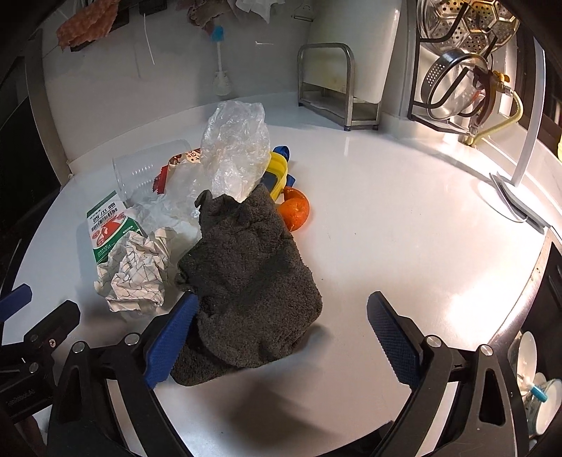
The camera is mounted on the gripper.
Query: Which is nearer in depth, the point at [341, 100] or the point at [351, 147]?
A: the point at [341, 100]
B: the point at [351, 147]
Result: B
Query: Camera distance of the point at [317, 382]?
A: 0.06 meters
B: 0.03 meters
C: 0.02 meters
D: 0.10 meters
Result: D
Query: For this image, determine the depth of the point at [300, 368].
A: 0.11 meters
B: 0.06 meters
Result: A
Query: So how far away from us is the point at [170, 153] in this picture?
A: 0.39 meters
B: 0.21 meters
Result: B
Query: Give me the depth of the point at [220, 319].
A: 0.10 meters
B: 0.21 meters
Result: A
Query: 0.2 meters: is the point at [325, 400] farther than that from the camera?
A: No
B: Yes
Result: A
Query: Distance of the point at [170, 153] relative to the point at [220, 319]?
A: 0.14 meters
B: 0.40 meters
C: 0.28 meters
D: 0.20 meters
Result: D
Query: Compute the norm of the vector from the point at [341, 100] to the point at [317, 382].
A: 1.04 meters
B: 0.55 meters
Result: B
